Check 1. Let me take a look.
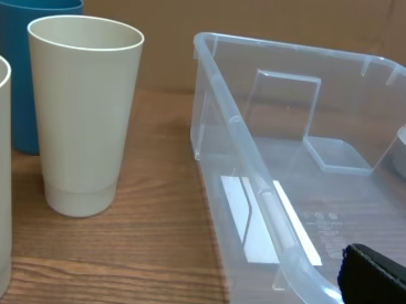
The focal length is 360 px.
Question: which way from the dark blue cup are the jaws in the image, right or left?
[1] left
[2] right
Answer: 2

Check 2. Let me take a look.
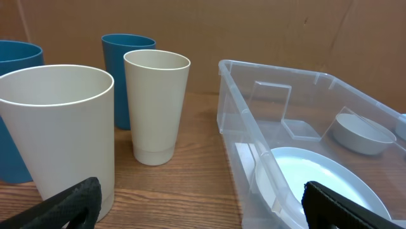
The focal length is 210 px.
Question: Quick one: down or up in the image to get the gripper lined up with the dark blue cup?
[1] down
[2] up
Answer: 2

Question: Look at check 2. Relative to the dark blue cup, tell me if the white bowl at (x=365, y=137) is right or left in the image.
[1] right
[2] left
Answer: 1

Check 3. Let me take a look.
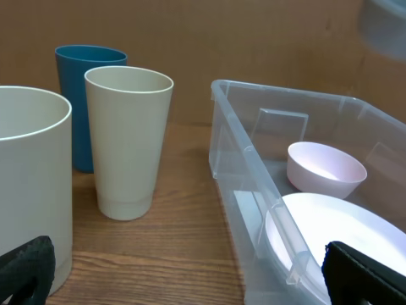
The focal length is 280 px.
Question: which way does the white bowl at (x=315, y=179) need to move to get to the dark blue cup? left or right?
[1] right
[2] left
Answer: 2

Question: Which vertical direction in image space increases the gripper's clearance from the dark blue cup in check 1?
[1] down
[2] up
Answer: 1

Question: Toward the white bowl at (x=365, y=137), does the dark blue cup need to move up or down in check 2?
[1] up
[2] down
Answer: 2

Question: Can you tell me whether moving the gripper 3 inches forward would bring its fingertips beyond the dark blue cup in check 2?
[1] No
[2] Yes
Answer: 1

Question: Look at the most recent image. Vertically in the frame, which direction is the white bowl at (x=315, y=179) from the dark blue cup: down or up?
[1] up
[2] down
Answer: 2

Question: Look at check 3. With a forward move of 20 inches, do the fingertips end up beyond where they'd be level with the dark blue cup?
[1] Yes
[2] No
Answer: 1

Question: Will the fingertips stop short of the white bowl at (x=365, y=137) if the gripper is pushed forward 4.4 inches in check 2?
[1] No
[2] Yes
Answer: 2

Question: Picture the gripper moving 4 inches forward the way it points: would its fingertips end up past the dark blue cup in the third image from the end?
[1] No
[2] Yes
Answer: 1

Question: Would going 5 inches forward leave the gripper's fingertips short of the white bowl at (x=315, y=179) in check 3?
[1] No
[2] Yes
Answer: 2

